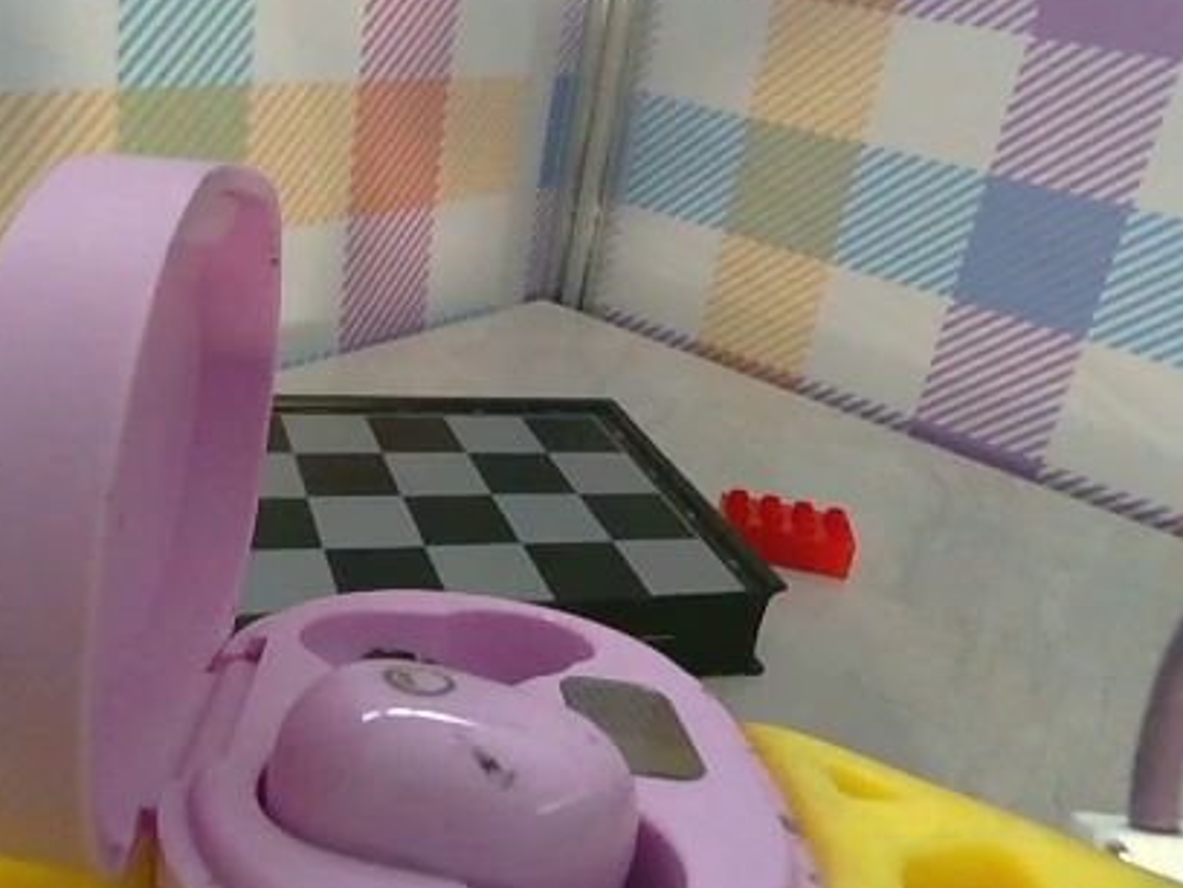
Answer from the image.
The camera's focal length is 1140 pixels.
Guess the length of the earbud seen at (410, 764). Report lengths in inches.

0.8

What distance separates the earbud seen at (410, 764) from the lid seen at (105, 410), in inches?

1.0

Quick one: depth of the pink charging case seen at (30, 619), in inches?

1.9

